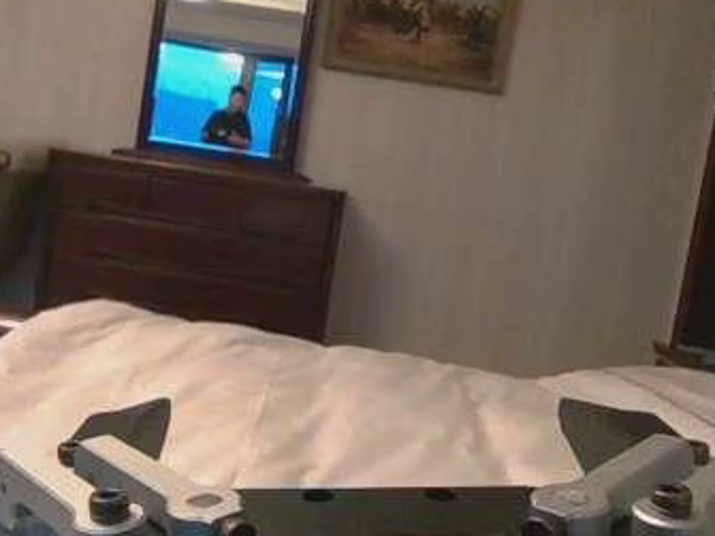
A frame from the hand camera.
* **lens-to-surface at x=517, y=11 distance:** 3.59 meters
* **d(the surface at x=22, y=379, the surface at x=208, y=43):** 2.53 meters
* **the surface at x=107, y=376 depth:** 1.34 meters
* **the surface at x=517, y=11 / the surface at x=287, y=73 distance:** 1.02 meters
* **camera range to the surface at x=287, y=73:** 3.55 meters
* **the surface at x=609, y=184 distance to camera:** 3.71 meters
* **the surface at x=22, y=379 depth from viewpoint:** 1.25 meters
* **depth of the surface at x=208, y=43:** 3.51 meters
